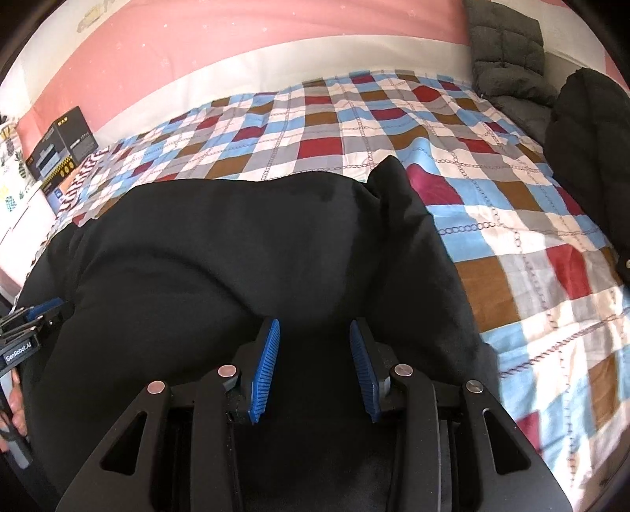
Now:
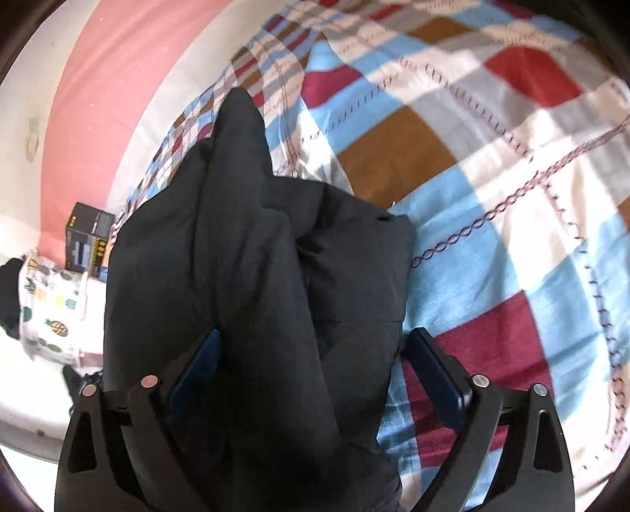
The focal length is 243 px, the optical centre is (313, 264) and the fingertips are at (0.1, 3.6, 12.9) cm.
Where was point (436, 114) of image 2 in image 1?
[514, 276]
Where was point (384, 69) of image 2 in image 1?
[480, 209]
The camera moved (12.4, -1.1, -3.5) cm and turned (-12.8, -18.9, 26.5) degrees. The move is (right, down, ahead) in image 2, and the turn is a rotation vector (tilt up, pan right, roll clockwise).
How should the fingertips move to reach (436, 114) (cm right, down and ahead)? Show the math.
In image 1: (514, 276)
Lens distortion: too large to triangulate
Estimated depth ≈ 12.6 cm
Right of the camera ≈ 8.3 cm
Down from the camera ≈ -10.3 cm
From the fingertips = (right, down, depth) - fingertips = (8.3, -10.3, 12.6) - (0.1, 3.6, 12.9) = (8.2, -13.9, -0.3) cm
Between the fingers? no
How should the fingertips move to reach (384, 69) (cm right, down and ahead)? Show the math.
In image 1: (480, 209)
Lens distortion: too large to triangulate
Estimated depth ≈ 16.8 cm
Right of the camera ≈ 6.8 cm
Down from the camera ≈ -18.6 cm
From the fingertips = (right, down, depth) - fingertips = (6.8, -18.6, 16.8) - (0.1, 3.6, 12.9) = (6.7, -22.2, 3.9) cm
Between the fingers? no
